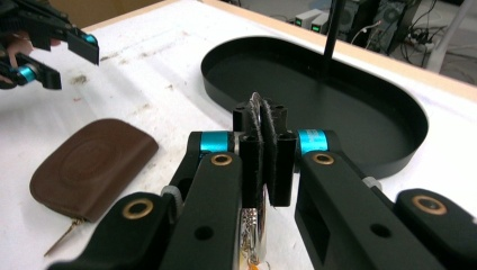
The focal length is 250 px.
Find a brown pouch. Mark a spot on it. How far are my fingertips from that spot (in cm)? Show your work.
Where the fingertips would meet: pixel (257, 148), depth ≈ 11.2 cm
Brown pouch: pixel (83, 176), depth ≈ 22.8 cm
Forward = object depth - fingertip depth = 22.8 - 11.2 = 11.6 cm
Right of the fingertips ≈ -15.4 cm
Down from the fingertips ≈ 3.2 cm
Total distance = sqrt(forward^2 + right^2 + down^2) = sqrt(11.6^2 + (-15.4)^2 + 3.2^2) = 19.5 cm
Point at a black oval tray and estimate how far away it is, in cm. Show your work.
Location: (348, 104)
Edge pixels: (211, 50), (418, 146)
Size in the image = sqrt((418 - 211)^2 + (146 - 50)^2) = 228 px
True size ≈ 29.7 cm
Distance = focal length * true size / size in the image = 250 * 29.7 / 228 = 32.6 cm
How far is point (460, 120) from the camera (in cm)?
28.8
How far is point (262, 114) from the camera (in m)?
0.10
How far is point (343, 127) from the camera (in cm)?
28.9
